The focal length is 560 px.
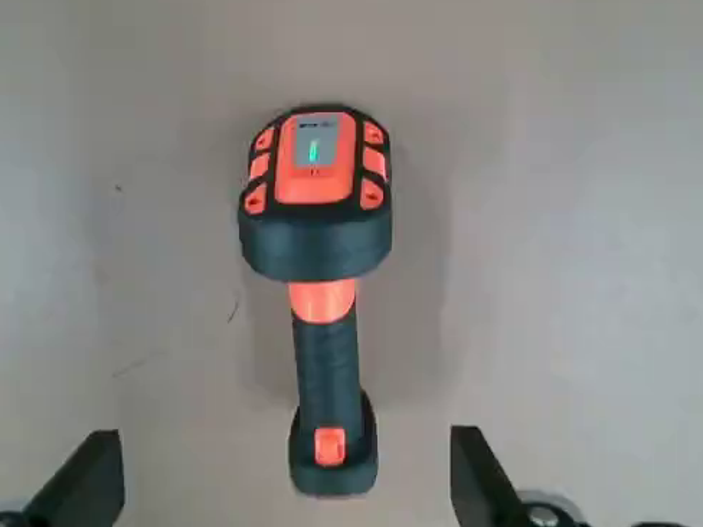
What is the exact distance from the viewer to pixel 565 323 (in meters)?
0.333

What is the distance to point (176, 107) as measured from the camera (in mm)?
296

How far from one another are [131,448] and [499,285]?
25.8 cm

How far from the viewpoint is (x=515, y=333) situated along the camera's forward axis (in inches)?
13.21

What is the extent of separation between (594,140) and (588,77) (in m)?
0.033

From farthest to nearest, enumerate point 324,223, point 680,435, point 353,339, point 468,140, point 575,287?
point 680,435
point 575,287
point 468,140
point 353,339
point 324,223

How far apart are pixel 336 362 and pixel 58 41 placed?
22.6 centimetres

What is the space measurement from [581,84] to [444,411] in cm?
20.4

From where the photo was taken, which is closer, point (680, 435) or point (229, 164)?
point (229, 164)

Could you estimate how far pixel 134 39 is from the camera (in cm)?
28.5

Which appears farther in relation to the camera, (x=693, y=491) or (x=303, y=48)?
(x=693, y=491)

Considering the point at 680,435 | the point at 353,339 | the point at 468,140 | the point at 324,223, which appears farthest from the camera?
the point at 680,435

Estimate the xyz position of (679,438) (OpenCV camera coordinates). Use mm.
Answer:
(200, 107, 356)

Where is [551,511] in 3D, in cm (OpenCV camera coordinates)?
(3.4, 4.3, 10.0)

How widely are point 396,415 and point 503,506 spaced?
0.823 ft

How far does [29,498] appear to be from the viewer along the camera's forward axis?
1.249 feet

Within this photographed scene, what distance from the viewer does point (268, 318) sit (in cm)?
33.5

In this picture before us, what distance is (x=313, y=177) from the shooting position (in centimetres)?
24.3

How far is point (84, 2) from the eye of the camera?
0.917 feet

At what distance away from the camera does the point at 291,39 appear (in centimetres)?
28.5

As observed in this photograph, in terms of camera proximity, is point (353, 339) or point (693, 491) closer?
point (353, 339)

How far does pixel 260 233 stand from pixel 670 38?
9.05 inches

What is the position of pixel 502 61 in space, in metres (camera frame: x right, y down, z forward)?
(0.078, -0.105, 0.288)
